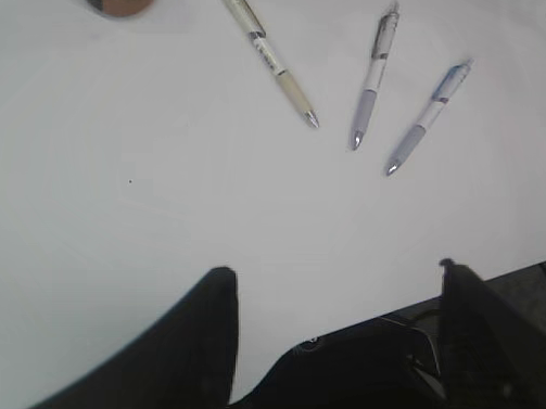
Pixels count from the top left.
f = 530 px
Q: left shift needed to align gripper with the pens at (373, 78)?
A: no
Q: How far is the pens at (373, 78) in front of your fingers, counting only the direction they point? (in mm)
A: About 366 mm, forward only.
